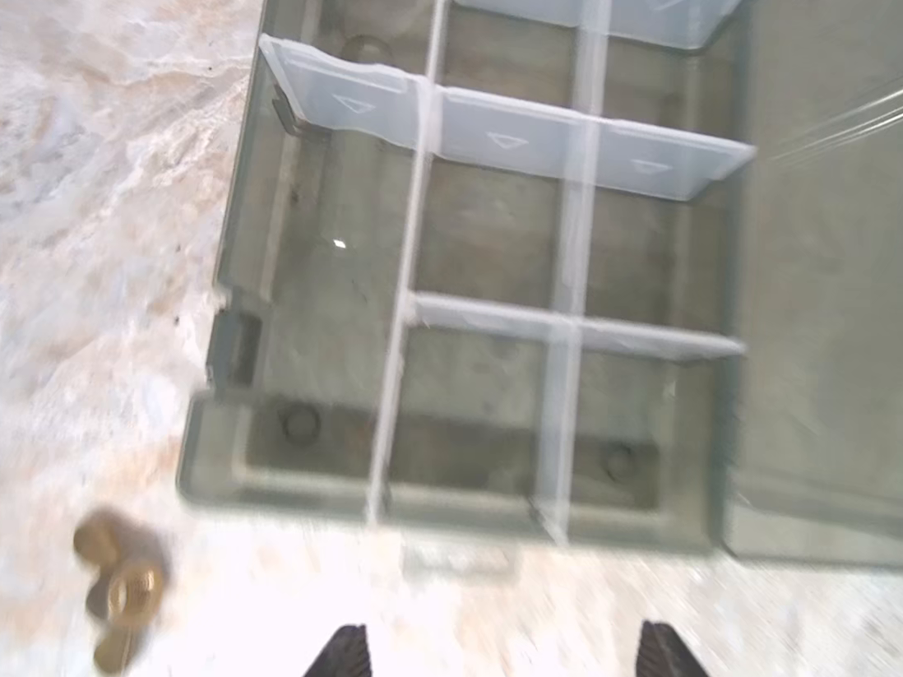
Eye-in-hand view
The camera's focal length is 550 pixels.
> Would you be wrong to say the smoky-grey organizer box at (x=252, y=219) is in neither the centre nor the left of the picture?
Yes.
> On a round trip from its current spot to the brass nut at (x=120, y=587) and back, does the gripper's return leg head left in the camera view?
No.
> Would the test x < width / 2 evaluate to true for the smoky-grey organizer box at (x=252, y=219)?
Yes.
